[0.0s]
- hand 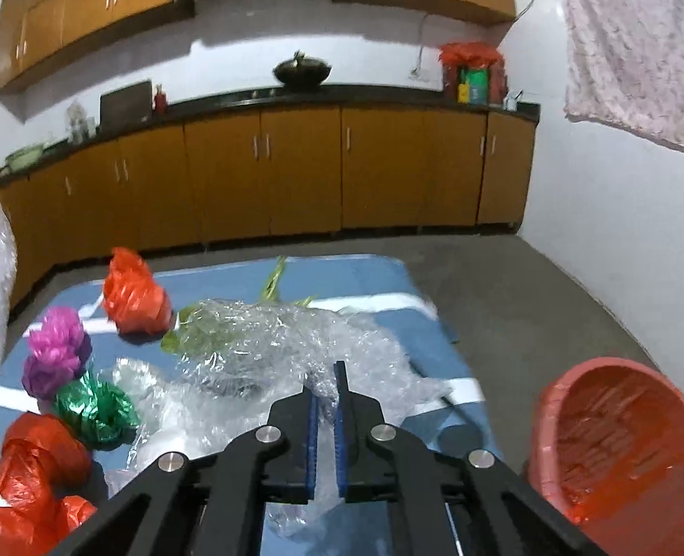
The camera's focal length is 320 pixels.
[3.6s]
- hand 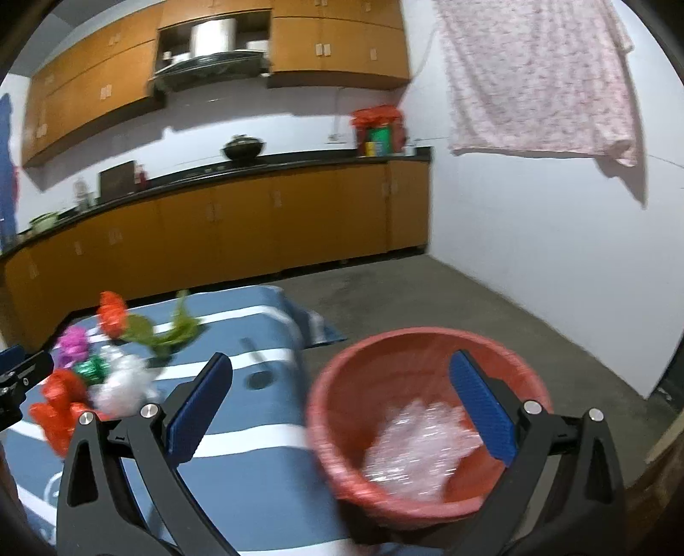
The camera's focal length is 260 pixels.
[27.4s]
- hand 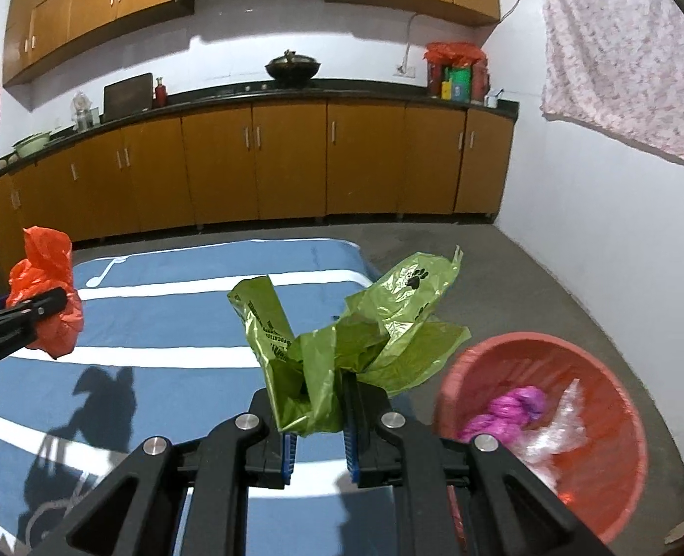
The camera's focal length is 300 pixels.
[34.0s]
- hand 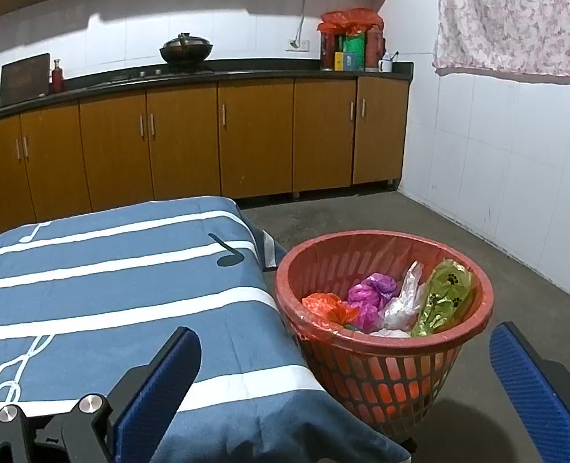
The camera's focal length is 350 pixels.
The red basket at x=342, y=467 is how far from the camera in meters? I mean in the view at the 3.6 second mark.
0.18 metres

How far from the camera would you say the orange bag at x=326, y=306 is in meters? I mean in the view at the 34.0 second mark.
0.45 metres

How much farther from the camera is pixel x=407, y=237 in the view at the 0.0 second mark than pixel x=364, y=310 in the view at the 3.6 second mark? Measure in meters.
0.35 metres

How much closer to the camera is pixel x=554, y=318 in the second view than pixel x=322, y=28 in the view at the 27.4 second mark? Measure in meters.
0.49 metres

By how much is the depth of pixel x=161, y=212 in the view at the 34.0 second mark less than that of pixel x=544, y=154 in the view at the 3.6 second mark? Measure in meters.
0.22 metres

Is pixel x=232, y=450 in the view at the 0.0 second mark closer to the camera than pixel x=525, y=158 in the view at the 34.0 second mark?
yes

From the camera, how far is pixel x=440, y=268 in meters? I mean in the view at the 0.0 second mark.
1.43 metres

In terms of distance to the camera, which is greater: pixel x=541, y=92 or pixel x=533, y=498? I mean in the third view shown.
pixel x=541, y=92

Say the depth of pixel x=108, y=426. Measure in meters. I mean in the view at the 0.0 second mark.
0.17 metres

